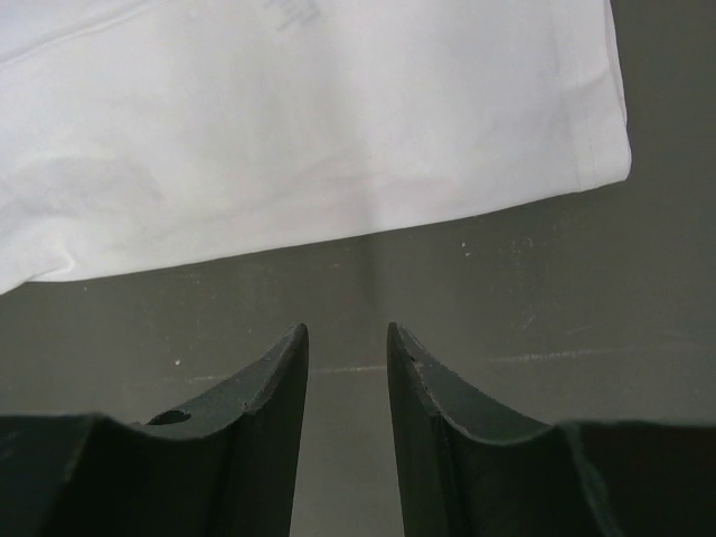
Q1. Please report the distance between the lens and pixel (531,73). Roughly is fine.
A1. 20 cm.

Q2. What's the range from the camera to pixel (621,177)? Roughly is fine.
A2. 19 cm.

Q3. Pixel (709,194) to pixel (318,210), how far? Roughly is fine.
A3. 18 cm.

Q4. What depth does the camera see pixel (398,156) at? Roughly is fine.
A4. 21 cm.

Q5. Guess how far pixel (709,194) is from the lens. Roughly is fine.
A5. 20 cm.

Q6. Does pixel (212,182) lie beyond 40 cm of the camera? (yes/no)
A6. No.

